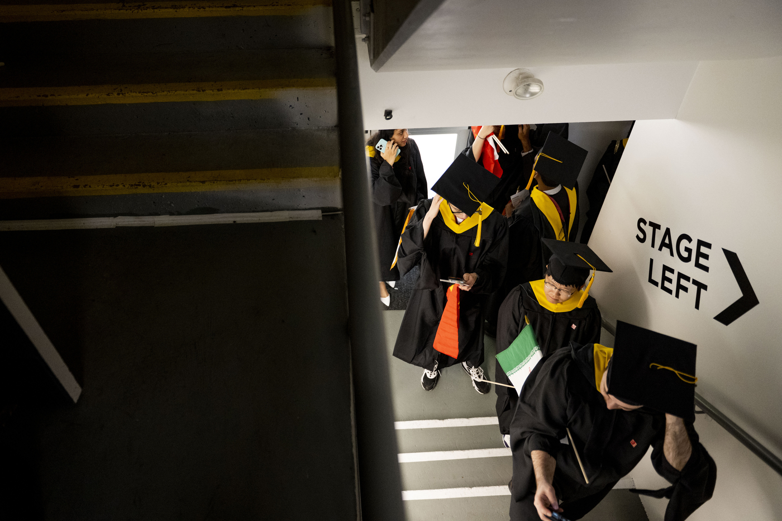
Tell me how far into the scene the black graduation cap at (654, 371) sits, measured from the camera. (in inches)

The range from the camera to the black graduation cap at (654, 371) is 57.8 inches.

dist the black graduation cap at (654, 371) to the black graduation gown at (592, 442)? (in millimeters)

The direct distance between the black graduation cap at (654, 371) and the black graduation gown at (592, 442) works out to 337 millimeters.

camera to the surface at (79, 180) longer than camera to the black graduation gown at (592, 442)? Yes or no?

no

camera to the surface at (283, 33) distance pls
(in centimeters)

The camera sees the surface at (283, 33) at a depth of 149.0 centimeters.

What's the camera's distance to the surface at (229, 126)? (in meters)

The distance between the lens and the surface at (229, 126) is 1.450 meters.

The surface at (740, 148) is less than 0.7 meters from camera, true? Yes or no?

no

